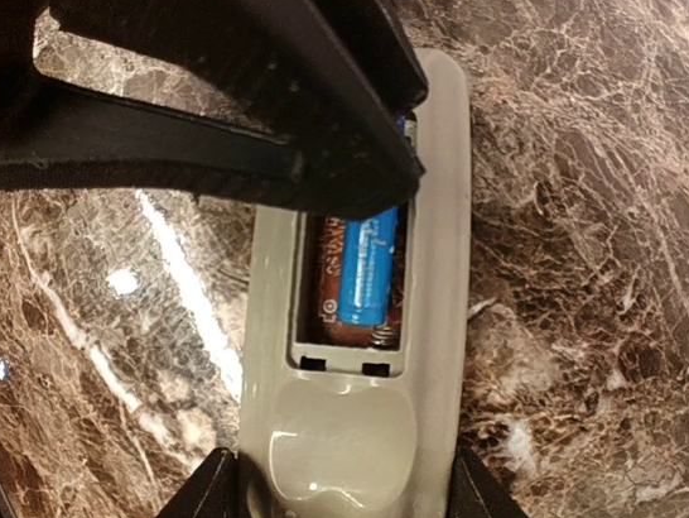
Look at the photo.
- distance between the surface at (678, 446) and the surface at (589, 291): 5.5 cm.
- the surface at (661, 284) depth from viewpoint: 9.6 cm.
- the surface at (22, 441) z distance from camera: 11.5 cm.
